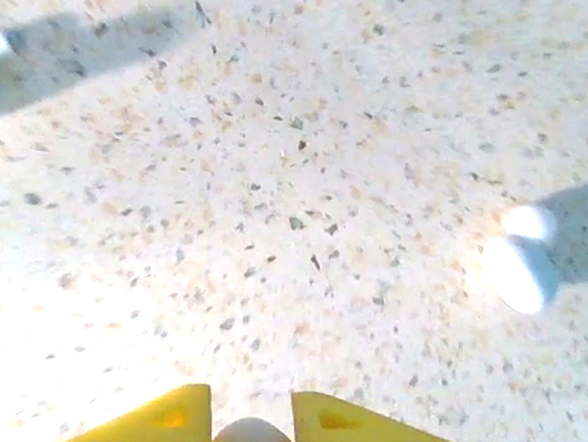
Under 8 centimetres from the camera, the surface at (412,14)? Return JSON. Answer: {"value": false}
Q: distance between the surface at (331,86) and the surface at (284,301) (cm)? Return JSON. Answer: {"value_cm": 5.9}
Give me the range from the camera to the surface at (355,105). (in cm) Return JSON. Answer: {"value_cm": 15.7}
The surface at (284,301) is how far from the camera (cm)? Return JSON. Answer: {"value_cm": 16.6}
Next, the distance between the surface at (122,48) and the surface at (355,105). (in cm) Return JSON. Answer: {"value_cm": 6.2}
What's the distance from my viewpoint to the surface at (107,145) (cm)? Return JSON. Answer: {"value_cm": 15.3}
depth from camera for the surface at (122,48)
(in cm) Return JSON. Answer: {"value_cm": 14.9}
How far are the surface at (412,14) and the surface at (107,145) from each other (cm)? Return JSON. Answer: {"value_cm": 8.6}
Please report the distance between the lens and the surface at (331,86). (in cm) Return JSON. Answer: {"value_cm": 15.5}
